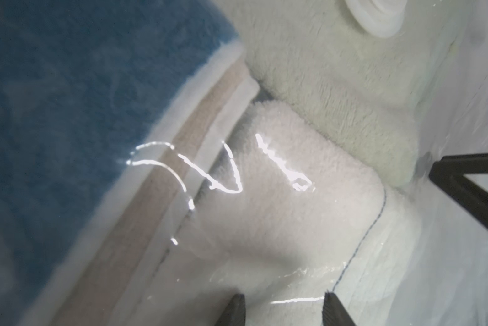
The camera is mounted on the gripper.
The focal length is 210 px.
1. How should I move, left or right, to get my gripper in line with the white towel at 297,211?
Right.
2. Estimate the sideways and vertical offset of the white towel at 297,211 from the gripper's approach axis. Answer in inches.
Right: 0.6 in, then up: 1.0 in.
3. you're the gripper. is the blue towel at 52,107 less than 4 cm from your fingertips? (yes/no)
No.
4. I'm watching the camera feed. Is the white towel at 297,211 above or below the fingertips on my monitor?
Above.
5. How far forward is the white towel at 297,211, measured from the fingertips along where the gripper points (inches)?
0.8 in.
